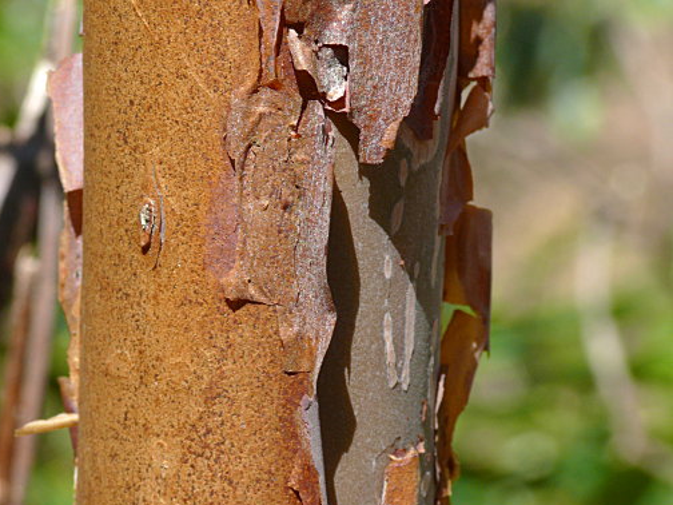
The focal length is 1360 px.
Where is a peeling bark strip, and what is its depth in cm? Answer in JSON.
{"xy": [74, 211], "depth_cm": 30.0}
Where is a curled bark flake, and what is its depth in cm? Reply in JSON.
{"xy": [282, 217], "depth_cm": 25.5}
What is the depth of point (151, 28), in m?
0.26
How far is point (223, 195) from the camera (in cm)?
25.6
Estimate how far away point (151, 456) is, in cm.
26.7
